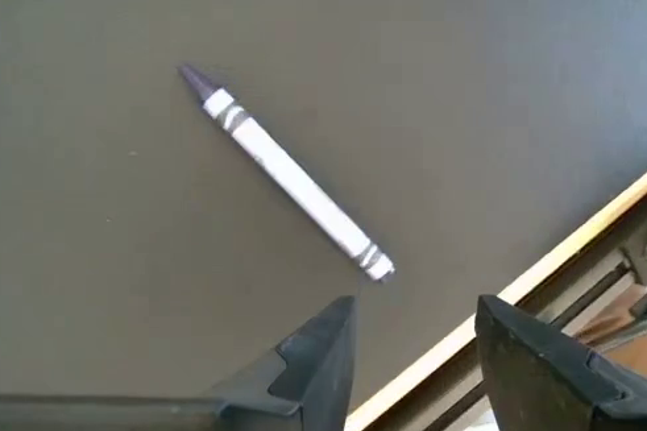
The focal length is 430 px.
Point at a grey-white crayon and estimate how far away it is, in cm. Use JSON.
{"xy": [220, 106], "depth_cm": 13.2}
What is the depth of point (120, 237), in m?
0.133
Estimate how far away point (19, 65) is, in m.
0.118
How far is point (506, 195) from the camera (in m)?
0.166
